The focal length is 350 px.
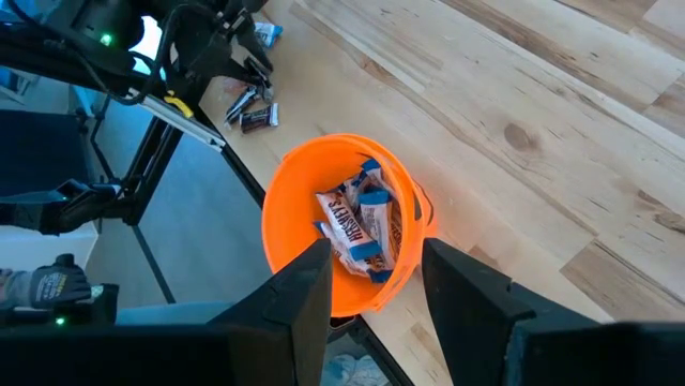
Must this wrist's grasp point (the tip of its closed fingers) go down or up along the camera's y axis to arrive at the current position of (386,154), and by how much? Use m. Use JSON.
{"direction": "up", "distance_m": 0.051}

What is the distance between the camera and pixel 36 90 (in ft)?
8.843

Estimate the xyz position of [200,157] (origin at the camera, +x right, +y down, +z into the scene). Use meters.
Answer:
(-0.875, -0.213, 2.042)

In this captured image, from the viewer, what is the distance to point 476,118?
1.113ft

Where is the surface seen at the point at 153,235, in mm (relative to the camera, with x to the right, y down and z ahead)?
(-1300, 278, 2296)

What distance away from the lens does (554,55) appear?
0.305 metres

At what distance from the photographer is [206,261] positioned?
1961mm

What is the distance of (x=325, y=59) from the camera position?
1.468 ft

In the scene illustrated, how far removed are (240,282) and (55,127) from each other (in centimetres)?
233.0

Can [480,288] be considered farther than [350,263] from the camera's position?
No

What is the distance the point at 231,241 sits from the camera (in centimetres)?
184.5

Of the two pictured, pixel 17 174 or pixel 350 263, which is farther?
pixel 17 174

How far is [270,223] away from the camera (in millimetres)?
329

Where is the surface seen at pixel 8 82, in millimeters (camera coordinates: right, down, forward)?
(-2355, -766, 2381)

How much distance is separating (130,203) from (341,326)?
20.24 inches

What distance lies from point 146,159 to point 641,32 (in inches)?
28.62

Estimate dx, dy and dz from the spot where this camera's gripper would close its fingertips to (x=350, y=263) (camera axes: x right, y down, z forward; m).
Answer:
(-0.009, 0.049, 0.229)

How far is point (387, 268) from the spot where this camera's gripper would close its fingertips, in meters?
0.238

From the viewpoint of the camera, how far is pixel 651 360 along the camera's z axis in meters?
0.036

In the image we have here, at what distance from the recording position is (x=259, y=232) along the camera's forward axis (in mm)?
1728

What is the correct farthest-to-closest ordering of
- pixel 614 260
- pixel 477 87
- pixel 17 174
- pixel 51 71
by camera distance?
pixel 17 174, pixel 51 71, pixel 477 87, pixel 614 260

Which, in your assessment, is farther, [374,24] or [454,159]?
[374,24]

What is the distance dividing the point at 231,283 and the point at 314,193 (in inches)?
65.01

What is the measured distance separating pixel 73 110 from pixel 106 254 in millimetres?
1306

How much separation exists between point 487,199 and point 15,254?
10.703 ft

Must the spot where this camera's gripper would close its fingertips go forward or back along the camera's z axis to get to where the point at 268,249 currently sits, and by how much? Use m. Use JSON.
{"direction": "forward", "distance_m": 0.211}

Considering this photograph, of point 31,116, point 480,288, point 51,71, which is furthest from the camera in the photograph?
point 31,116
